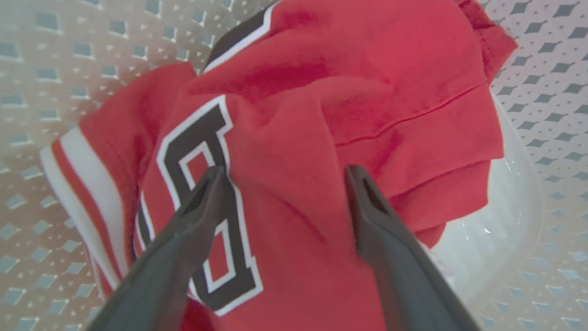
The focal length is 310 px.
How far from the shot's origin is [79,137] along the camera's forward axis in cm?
11.4

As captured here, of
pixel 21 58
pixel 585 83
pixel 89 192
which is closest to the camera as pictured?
pixel 21 58

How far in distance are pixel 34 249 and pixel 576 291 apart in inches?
9.64

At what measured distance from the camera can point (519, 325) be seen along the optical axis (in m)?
0.148

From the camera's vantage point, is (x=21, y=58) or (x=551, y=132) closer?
(x=21, y=58)

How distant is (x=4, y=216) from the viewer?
0.102m

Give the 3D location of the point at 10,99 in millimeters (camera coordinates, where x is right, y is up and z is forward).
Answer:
(-88, 21, 87)

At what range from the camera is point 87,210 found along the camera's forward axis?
0.378 feet

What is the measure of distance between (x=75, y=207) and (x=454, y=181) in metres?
0.156

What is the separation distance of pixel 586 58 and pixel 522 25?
3.3 centimetres

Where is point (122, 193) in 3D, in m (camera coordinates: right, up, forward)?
(-0.069, -0.011, 0.118)

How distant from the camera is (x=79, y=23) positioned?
88 millimetres

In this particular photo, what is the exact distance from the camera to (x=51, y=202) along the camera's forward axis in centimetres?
12.2

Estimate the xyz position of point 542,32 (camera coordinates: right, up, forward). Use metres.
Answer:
(0.122, 0.065, 0.144)

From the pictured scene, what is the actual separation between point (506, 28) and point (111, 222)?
8.40 inches

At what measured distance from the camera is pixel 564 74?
146 mm

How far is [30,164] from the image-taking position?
0.109 m

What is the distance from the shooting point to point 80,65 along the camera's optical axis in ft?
0.327

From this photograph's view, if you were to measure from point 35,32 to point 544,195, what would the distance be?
24.8cm

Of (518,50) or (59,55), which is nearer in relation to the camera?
(59,55)

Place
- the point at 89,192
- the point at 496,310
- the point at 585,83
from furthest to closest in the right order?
the point at 496,310 → the point at 585,83 → the point at 89,192

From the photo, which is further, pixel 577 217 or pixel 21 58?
pixel 577 217
